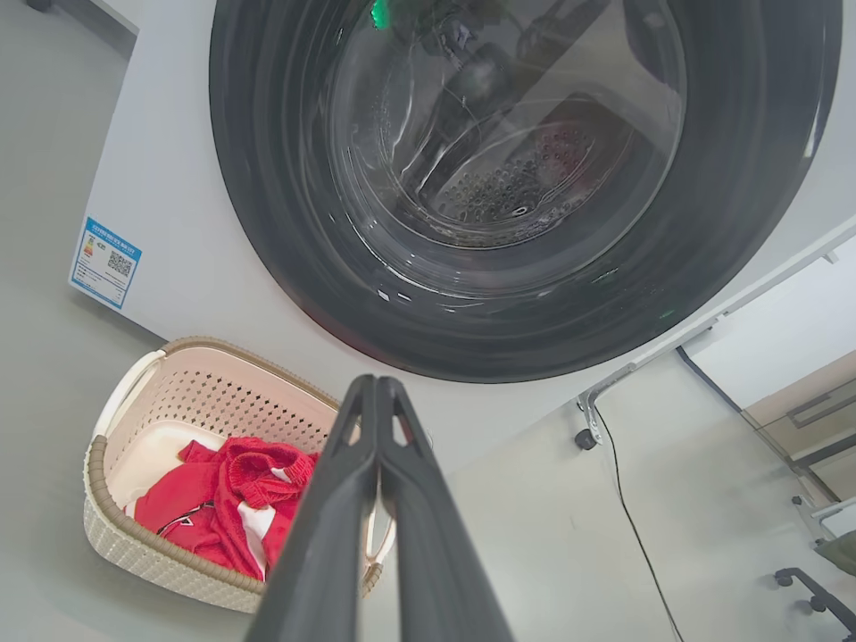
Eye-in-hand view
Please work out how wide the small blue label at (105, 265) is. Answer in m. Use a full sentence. The span of the small blue label at (105, 265) from edge to edge is 0.068 m.
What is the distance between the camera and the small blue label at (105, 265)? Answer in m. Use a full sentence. The range from the camera to the small blue label at (105, 265) is 0.482 m.
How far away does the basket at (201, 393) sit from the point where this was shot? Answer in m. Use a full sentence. In camera coordinates, the basket at (201, 393) has a depth of 0.476 m.
